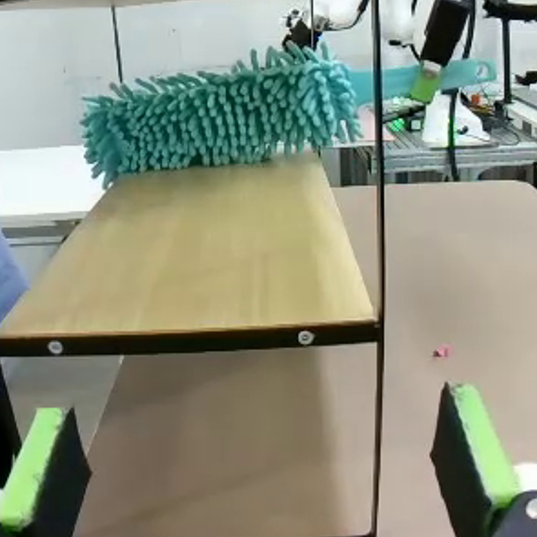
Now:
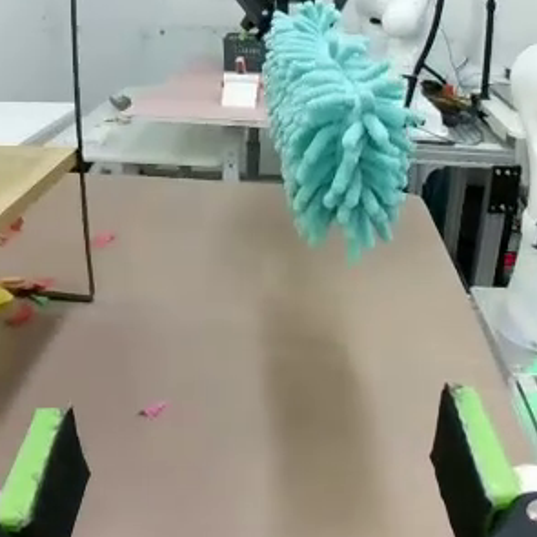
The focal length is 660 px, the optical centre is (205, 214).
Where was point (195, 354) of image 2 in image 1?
[439, 311]
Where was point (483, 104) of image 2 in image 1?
[508, 109]
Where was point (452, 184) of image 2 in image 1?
hidden
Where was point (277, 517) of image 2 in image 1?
out of view
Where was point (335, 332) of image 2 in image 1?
[531, 281]
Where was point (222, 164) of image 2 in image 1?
hidden
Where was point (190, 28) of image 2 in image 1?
[206, 69]
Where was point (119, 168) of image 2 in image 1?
hidden
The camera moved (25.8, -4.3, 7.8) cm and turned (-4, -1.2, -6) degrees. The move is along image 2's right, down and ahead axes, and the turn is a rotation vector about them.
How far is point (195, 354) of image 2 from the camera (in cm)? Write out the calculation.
Match in image 1: (439, 311)
Lens distortion: too large to triangulate
Estimated depth ≈ 58.0 cm
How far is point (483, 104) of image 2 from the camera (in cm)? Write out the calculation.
Match in image 1: (508, 109)
Lens distortion: too large to triangulate
Estimated depth ≈ 209.4 cm
